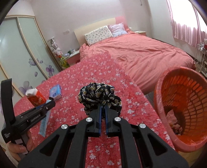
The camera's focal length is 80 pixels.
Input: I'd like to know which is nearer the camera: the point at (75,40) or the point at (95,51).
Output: point at (95,51)
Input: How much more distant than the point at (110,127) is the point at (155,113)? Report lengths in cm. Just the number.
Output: 5.6
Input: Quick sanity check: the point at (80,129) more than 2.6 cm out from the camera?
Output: yes
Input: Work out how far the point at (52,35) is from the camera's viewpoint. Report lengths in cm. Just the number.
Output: 153.2
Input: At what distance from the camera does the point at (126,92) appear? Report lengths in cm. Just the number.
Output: 18.8
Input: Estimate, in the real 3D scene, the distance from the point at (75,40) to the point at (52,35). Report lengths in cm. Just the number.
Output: 72.2
